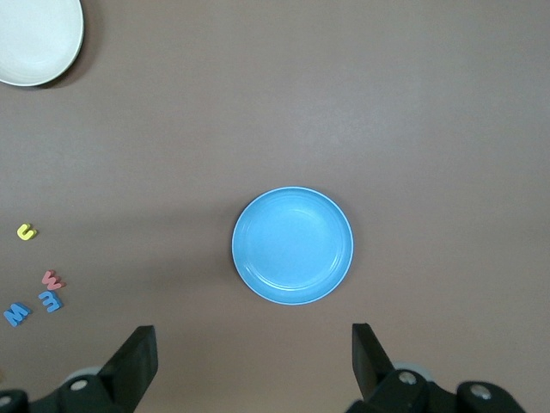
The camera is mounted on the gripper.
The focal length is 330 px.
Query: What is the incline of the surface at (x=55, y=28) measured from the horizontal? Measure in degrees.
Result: 3°
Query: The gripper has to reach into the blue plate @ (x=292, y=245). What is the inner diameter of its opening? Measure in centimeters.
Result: 19cm
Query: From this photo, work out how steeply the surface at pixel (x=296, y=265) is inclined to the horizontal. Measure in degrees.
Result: 2°
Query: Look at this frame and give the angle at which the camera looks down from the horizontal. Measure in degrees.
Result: 82°
